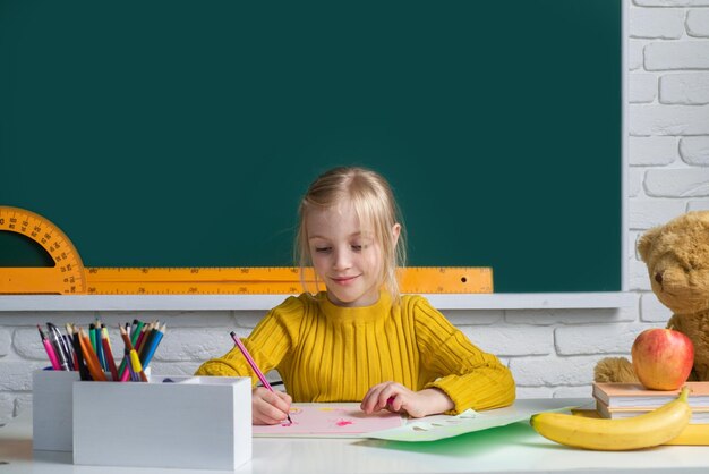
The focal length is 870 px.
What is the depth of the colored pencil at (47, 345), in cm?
105.9
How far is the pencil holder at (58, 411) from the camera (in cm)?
105.0
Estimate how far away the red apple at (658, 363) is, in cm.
109.8
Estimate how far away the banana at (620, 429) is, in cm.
100.3
